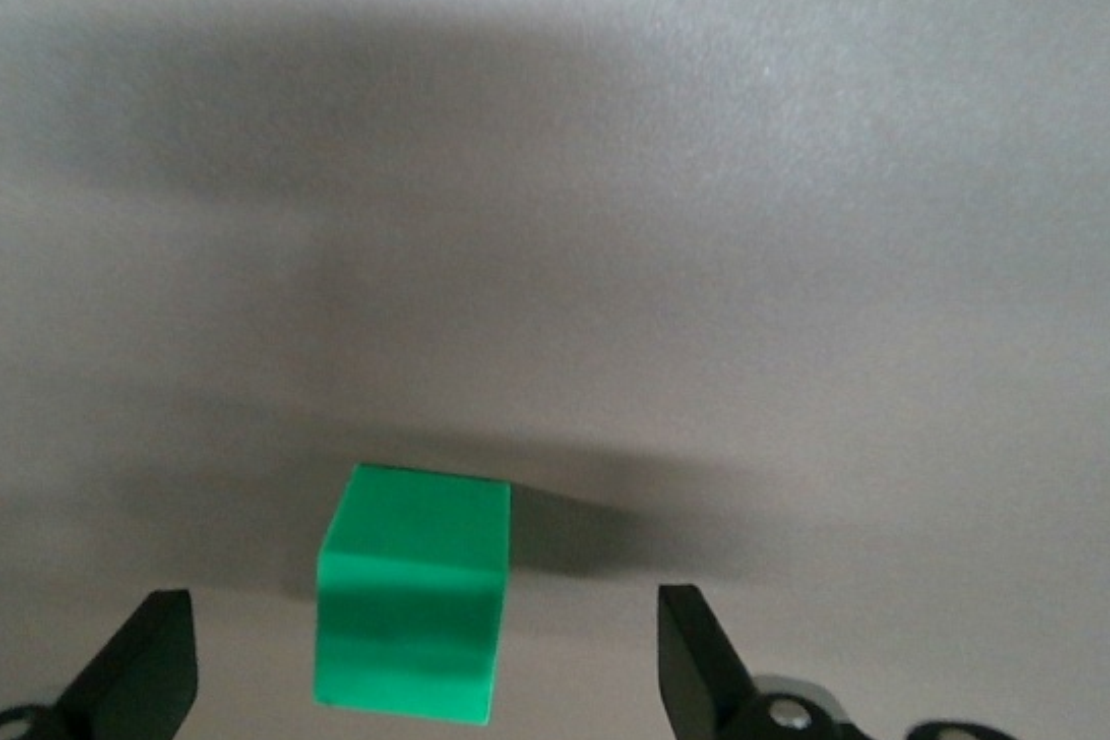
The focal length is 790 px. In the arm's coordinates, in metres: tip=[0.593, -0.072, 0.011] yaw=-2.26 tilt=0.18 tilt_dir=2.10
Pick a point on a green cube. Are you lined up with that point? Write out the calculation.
Green cube: pixel (413, 574)
Spot straight below the gripper: (426, 600)
Offset right in the image ≈ 0.000 m
Offset up in the image ≈ 0.016 m
Image right, in the arm's axes = (cos(yaw), sin(yaw)) = (cos(-2.26), sin(-2.26)) = (-0.636, -0.772)
Image up, in the arm's axes = (-sin(yaw), cos(yaw)) = (0.772, -0.636)
Move = offset right * image right + offset up * image up = 0.000 * (-0.636, -0.772) + 0.016 * (0.772, -0.636) = (0.012, -0.010) m
Goal = tip + move = (0.593, -0.072) + (0.012, -0.010) = (0.605, -0.082) m
Length of the move = sqrt(0.012^2 + (-0.010)^2) = 0.016 m
Lined up (within 0.02 m)? 0.016 < 0.02, so yes
